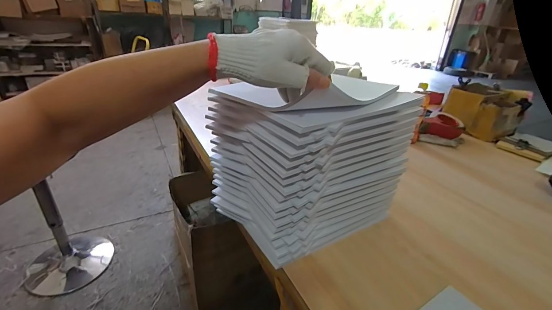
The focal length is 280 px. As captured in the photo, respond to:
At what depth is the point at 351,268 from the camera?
0.462 m

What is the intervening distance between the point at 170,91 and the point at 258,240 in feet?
1.006

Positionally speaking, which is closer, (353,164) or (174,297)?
(353,164)

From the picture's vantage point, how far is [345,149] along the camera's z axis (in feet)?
1.351

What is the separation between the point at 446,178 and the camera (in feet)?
2.493

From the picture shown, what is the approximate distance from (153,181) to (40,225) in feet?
2.132

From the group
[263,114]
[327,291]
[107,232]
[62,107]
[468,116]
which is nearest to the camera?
[62,107]

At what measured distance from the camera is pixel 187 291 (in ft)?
4.252

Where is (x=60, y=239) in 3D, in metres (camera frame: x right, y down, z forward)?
(-1.047, 0.413, 1.352)

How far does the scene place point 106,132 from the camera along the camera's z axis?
330 mm

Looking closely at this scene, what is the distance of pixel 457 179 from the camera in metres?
0.765

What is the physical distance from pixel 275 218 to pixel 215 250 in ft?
2.375

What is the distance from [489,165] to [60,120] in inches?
41.12

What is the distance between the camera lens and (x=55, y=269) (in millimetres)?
1323

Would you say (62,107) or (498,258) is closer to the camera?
(62,107)

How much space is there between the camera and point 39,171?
275 mm

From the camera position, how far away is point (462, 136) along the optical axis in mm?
1021

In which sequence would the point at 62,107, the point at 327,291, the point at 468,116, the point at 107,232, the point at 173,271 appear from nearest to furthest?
the point at 62,107, the point at 327,291, the point at 468,116, the point at 173,271, the point at 107,232

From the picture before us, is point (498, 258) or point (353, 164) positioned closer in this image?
point (353, 164)

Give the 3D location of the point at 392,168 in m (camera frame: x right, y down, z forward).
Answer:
(0.216, 0.025, 0.515)

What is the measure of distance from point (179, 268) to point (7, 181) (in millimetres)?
1297

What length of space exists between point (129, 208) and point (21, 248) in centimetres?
52.2

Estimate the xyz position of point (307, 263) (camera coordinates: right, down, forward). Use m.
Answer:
(0.052, 0.182, 0.465)
